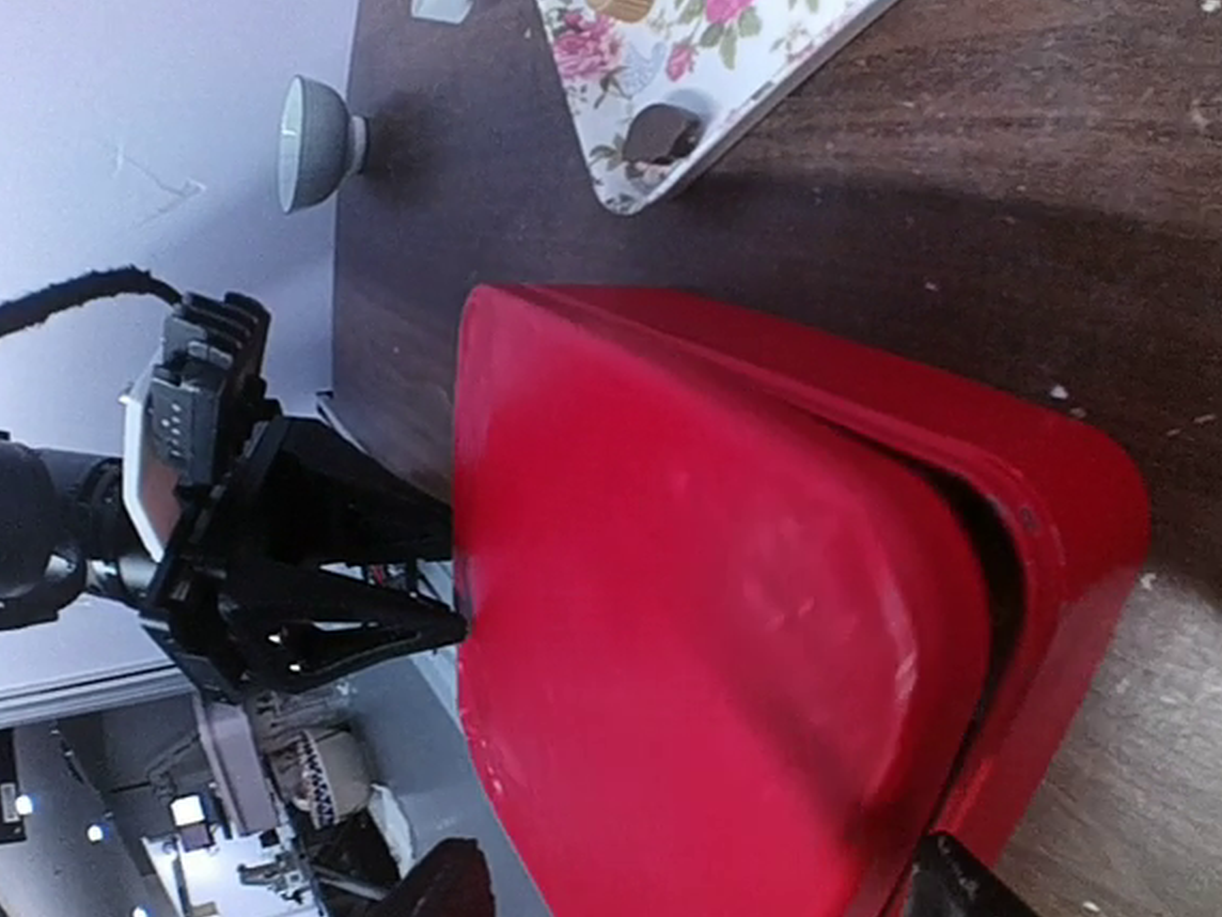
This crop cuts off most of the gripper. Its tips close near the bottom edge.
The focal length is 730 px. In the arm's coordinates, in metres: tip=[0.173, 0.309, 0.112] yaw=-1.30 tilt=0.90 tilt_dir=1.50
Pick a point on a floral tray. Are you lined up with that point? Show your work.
Floral tray: at (718, 50)
Where the gripper would land, going straight down: (807, 816)
Gap right in the picture ≈ -0.091 m
Gap up in the picture ≈ 0.173 m
Picture right, in the arm's axes = (cos(yaw), sin(yaw)) = (cos(-1.30), sin(-1.30)) = (0.267, -0.964)
Picture up, in the arm's axes = (-sin(yaw), cos(yaw)) = (0.964, 0.267)
Move = gap right × picture right + gap up × picture up = -0.091 × (0.267, -0.964) + 0.173 × (0.964, 0.267) = (0.142, 0.134) m
Target = tip + move = (0.173, 0.309) + (0.142, 0.134) = (0.315, 0.443) m
Length of the move = √(0.142² + 0.134²) = 0.195 m
Lined up (within 0.02 m)? 0.195 ≥ 0.02, so no
